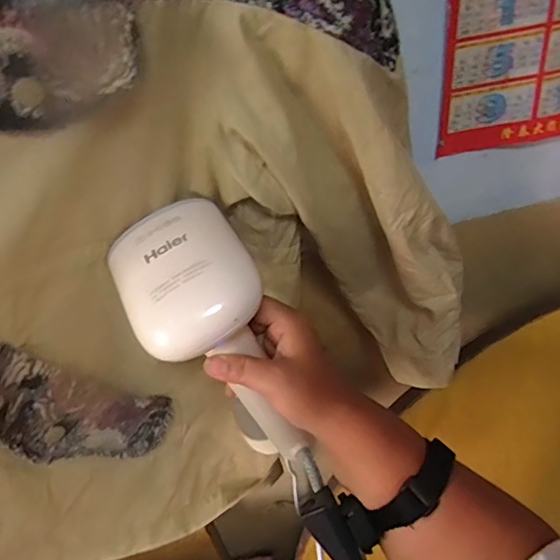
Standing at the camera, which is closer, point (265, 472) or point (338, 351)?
point (265, 472)

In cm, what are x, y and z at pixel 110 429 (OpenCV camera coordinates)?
(-15.7, 13.7, 48.9)

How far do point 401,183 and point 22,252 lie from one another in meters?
0.28

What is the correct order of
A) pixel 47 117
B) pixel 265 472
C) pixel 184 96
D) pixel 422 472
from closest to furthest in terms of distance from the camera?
pixel 47 117
pixel 184 96
pixel 422 472
pixel 265 472

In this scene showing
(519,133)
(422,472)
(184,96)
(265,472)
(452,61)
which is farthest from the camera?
(265,472)

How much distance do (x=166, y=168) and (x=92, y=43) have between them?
10.4 cm

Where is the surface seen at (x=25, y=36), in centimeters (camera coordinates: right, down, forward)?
(-14.7, -14.1, 28.8)

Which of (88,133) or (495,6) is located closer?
(88,133)

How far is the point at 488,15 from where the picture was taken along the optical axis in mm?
419

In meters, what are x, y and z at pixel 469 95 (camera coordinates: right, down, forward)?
(0.190, -0.185, 0.476)

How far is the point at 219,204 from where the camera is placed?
420 millimetres

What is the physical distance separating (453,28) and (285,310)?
293 millimetres

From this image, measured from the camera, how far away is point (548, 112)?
1.637ft

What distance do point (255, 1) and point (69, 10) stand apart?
0.368ft

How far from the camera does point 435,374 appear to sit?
0.56 meters

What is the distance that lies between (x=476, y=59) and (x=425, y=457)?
1.180 ft

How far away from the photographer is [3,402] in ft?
1.28

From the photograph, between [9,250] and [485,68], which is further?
[485,68]

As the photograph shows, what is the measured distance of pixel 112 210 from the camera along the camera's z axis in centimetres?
38.2

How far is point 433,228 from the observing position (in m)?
0.44

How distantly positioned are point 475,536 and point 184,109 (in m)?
0.38

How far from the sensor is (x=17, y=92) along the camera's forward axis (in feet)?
0.99

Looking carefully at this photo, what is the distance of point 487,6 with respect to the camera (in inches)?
16.20
